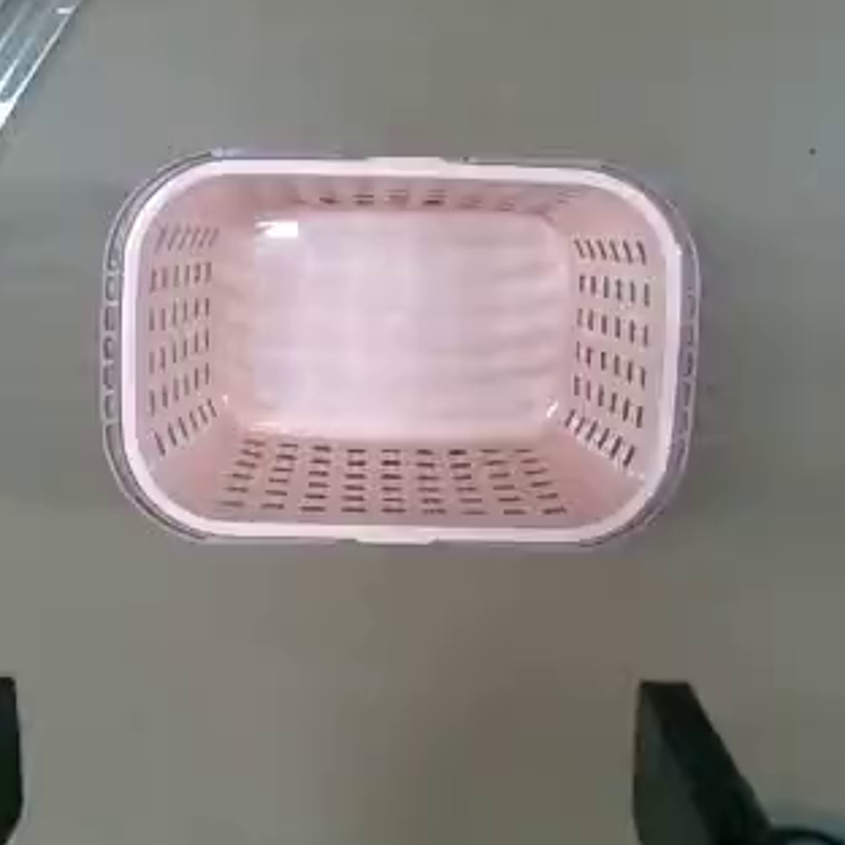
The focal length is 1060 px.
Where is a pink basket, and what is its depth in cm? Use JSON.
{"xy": [402, 507], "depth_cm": 58.0}
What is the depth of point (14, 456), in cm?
71.3
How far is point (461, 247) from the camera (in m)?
0.695
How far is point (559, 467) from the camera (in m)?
0.642
